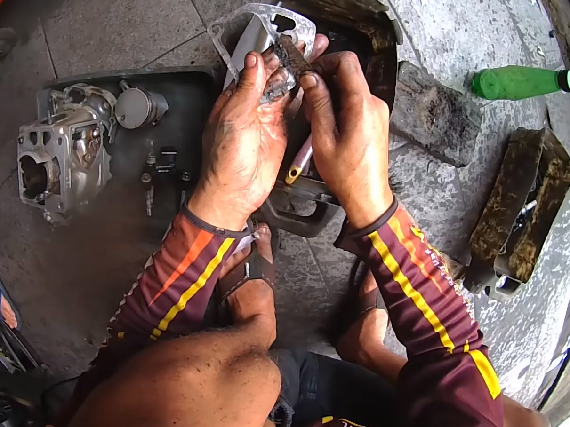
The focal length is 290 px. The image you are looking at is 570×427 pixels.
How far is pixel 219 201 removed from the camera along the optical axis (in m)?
0.219

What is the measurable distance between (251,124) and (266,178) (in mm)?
53

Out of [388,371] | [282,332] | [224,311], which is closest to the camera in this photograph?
[388,371]

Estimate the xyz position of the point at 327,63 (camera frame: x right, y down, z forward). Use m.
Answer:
(0.035, -0.115, 0.201)

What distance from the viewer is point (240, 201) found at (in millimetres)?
228

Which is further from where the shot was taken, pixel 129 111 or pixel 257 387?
pixel 129 111

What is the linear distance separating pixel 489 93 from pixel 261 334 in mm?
518

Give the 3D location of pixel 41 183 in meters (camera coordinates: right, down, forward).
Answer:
(-0.381, -0.038, 0.336)

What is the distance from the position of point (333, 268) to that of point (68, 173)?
1.463 ft

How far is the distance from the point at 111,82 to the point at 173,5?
6.59 inches

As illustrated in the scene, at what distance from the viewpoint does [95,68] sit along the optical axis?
1.235 feet

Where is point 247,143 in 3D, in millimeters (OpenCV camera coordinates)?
(-26, -50, 201)

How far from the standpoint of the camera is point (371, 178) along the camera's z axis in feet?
0.732

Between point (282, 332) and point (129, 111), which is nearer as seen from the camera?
point (129, 111)

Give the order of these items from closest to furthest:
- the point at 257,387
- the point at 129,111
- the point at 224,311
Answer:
the point at 257,387 → the point at 129,111 → the point at 224,311

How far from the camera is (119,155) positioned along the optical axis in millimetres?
426

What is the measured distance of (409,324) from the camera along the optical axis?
0.877ft

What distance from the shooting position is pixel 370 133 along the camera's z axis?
20.6cm

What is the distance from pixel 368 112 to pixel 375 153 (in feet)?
0.109

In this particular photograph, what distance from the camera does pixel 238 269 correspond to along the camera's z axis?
445mm

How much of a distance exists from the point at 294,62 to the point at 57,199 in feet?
1.155

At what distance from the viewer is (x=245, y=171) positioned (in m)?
0.209
